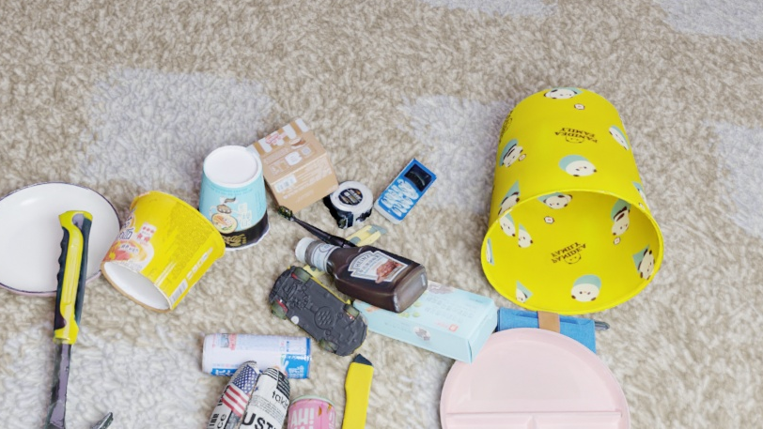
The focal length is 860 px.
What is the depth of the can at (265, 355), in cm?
107.9
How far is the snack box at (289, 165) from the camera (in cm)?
124.6
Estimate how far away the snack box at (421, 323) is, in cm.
111.3
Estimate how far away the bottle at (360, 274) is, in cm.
113.5
